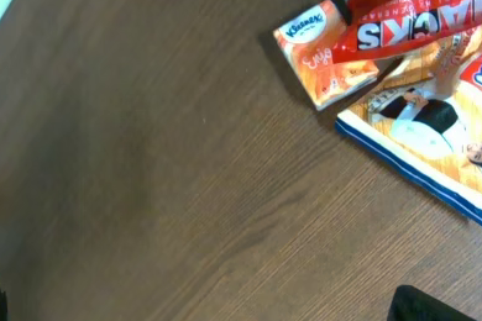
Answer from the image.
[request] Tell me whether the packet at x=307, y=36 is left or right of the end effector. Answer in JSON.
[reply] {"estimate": "right"}
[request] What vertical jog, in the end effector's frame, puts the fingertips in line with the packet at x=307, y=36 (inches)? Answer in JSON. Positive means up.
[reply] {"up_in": 1.1}
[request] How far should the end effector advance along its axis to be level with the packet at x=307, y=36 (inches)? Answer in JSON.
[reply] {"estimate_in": 10.3}
